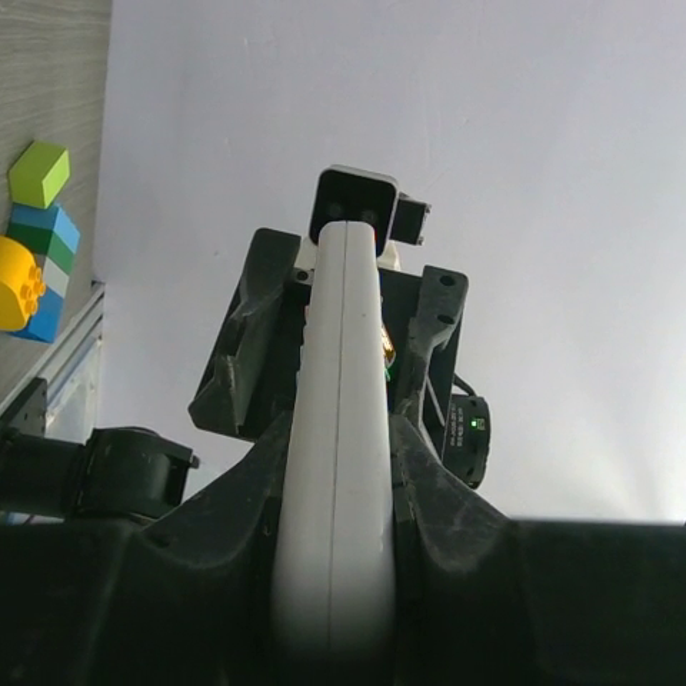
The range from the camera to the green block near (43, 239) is 0.454 m.
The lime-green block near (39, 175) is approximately 0.039 m in width.
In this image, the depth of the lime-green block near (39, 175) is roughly 0.443 m.
